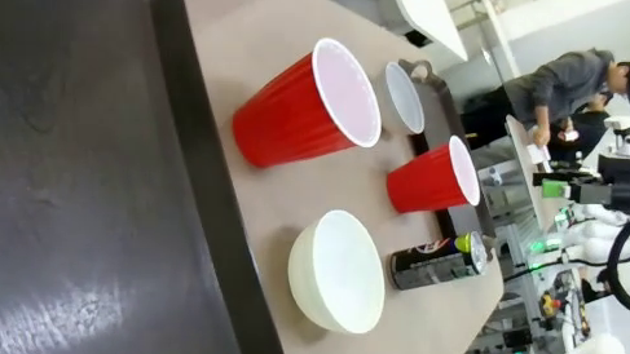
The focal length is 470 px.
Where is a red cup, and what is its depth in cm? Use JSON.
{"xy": [316, 110], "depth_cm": 34.6}
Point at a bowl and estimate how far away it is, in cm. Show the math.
Location: (336, 274)
Edge pixels: (336, 211), (336, 331)
Size in the image = 331 - 211 = 120 px
Physical size ~ 10.6 cm
Distance = focal length * physical size / size in the image = 470 * 10.6 / 120 = 41.5 cm
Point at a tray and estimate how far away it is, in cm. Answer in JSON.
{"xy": [101, 309], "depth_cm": 26.0}
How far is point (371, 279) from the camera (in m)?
0.45
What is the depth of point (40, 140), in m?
0.25
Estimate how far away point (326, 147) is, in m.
0.38
